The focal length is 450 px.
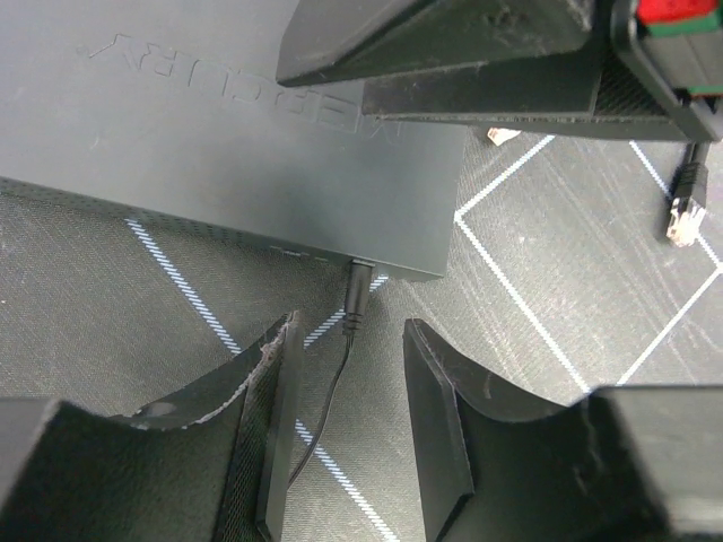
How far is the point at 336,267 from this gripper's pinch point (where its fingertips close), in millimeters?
33

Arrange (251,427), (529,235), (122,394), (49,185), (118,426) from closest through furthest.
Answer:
(118,426) < (251,427) < (49,185) < (122,394) < (529,235)

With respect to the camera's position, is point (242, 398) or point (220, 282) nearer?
point (242, 398)

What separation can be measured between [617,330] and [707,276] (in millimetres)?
64

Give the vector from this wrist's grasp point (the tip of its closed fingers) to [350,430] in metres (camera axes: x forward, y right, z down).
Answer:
(0.019, -0.001, 0.041)

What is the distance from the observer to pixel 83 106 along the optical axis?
134 mm

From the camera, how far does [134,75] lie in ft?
0.46

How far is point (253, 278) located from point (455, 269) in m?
0.08

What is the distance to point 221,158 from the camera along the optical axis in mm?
143

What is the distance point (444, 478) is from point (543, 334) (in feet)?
0.42

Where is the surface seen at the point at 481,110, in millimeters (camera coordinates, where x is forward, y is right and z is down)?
(103, 28, -38)

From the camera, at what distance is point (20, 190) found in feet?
0.46

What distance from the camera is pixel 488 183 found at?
196 millimetres

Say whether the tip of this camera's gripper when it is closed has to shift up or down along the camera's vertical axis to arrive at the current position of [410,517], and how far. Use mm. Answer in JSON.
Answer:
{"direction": "down", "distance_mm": 76}

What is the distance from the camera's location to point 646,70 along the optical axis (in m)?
0.06

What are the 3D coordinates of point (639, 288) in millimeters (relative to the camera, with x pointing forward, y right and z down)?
(210, 132, 7)

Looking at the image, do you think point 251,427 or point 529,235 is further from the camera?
point 529,235

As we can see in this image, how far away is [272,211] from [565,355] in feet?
0.46

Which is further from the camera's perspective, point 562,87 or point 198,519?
point 562,87

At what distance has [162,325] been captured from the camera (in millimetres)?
156

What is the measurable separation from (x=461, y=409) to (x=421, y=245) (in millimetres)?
88

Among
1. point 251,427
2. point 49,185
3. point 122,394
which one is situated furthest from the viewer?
point 122,394

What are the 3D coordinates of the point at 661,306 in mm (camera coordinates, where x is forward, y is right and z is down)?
(212, 144, 16)

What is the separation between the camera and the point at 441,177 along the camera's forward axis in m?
0.16

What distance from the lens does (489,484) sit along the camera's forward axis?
0.197 ft

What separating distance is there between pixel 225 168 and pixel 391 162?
5.7 cm

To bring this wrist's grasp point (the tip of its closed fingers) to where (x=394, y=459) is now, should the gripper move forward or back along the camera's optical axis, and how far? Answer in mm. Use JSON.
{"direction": "forward", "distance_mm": 22}
